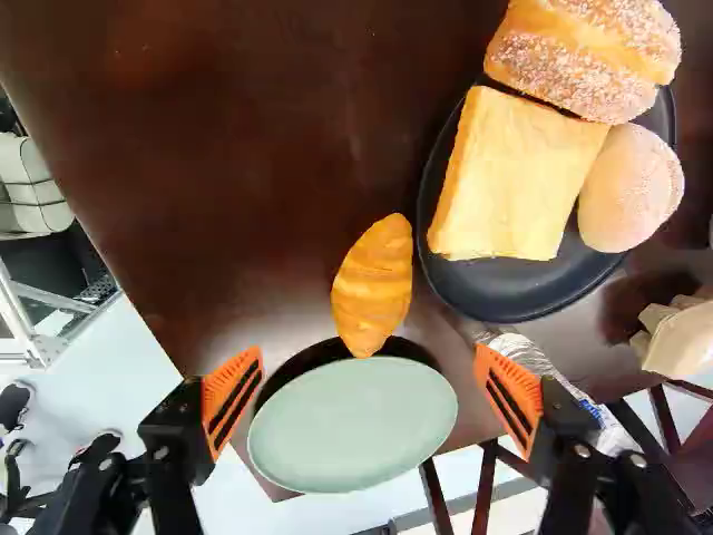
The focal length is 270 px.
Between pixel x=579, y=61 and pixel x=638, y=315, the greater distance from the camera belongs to pixel x=638, y=315.
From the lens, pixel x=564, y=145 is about 18 centimetres away.
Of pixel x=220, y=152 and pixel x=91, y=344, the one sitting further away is pixel x=91, y=344.
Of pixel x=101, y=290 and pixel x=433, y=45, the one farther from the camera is pixel x=101, y=290.
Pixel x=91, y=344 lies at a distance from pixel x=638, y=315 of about 165 centimetres.
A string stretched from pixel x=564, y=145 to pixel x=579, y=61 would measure 6 centimetres.
